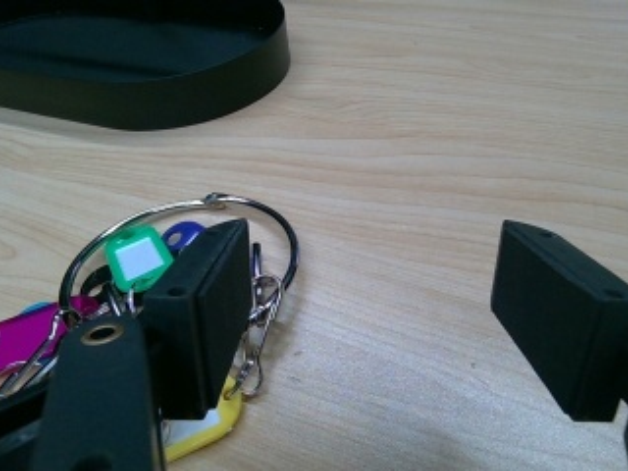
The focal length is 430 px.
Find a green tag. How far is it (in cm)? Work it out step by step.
Pixel: (140, 258)
Edge pixels: (111, 271), (163, 245)
Size in pixels = sqrt((163 - 111)^2 + (271 - 245)^2) = 58 px
True size ≈ 2.1 cm
Distance = focal length * true size / size in pixels = 430 * 2.1 / 58 = 15.6 cm
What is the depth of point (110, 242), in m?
0.177
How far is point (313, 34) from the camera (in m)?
0.328
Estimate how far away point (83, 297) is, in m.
0.155
